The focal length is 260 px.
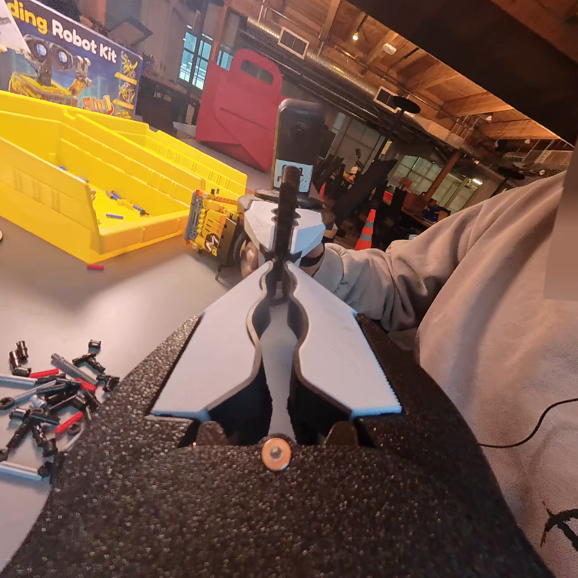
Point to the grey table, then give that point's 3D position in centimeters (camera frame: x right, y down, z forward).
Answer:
[144, 294], at (-17.4, 0.7, 30.2)

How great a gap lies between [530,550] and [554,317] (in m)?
0.270

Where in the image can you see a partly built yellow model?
(209, 225)

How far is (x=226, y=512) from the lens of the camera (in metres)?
0.043

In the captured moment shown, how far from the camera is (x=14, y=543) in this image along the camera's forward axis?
0.124 metres

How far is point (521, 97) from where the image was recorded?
335.6 cm

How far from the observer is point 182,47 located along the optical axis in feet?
13.052

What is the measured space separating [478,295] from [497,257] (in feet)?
0.154

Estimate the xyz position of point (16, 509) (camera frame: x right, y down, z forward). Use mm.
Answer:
(-147, 119, 132)

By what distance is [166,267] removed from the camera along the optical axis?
0.363 metres

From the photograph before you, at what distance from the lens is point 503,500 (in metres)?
0.050

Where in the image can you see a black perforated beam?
(284,215)

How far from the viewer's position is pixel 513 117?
4.954 metres

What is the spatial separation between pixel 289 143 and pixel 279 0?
7154mm

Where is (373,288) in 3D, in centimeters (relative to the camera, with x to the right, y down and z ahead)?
(13.3, 0.0, 40.4)

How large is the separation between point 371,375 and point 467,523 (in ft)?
0.112

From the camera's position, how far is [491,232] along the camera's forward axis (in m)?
0.318

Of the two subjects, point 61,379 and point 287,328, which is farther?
point 287,328

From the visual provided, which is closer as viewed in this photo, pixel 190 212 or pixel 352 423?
pixel 352 423

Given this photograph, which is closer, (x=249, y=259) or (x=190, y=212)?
(x=249, y=259)
